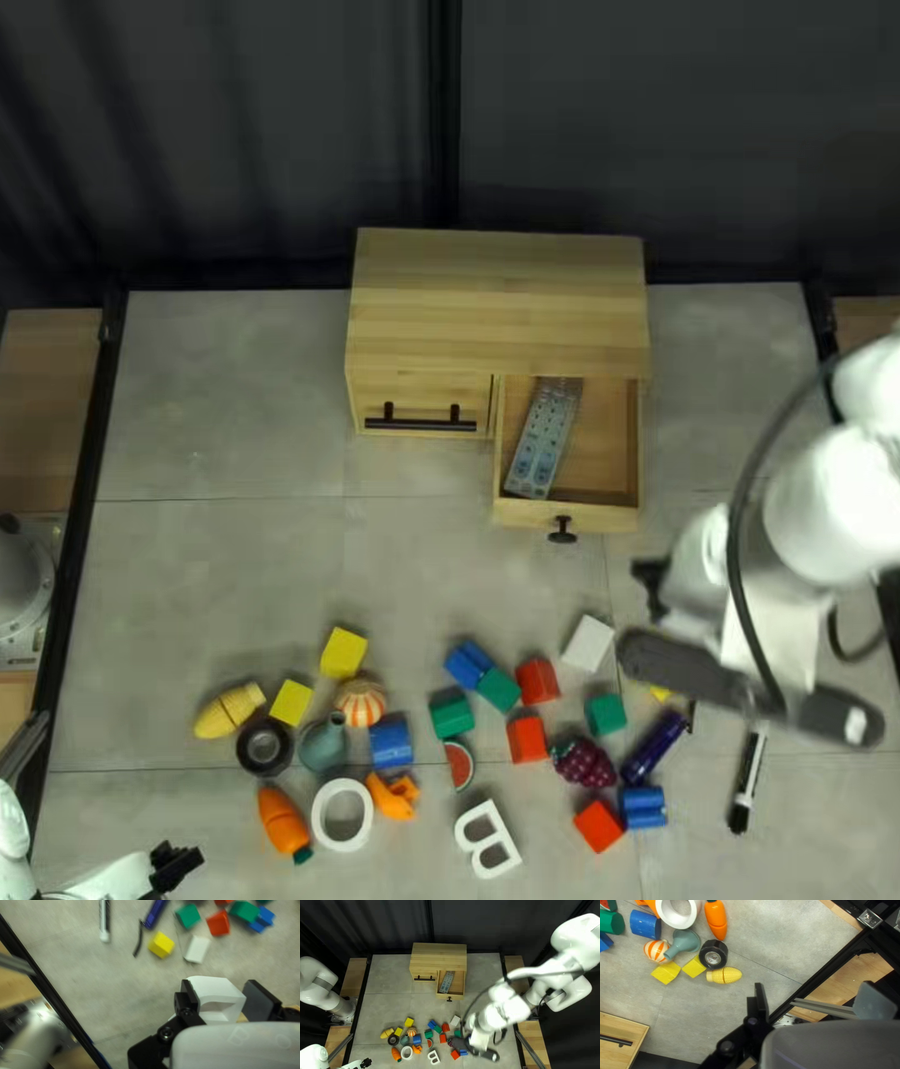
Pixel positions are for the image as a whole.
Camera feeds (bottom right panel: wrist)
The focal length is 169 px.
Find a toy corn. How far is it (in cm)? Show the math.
Pixel: (725, 975)
Endpoints: (705, 975), (742, 974)
Size in the image = sqrt((742 - 705)^2 + (975 - 974)^2) = 37 px
Real size ≈ 8.1 cm
Depth = focal length * real size / size in the image = 169 * 8.1 / 37 = 37.0 cm
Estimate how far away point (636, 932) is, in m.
0.305
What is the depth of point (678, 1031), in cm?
60.4
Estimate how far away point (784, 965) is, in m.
0.384
